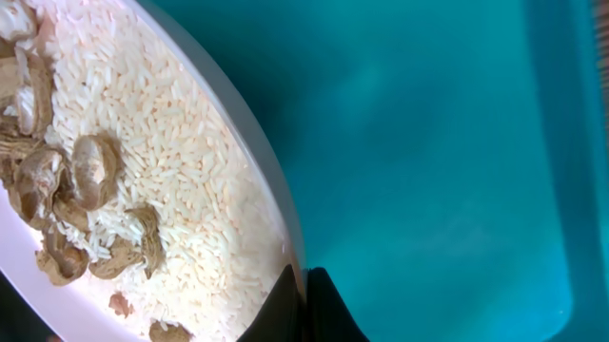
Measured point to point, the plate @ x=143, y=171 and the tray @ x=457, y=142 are 14 centimetres apart.
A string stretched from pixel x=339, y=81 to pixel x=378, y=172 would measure 5 centimetres.
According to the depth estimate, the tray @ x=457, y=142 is 15 centimetres from the camera.
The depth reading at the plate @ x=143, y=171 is 11 centimetres.
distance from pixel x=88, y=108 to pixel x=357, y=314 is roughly 19 centimetres
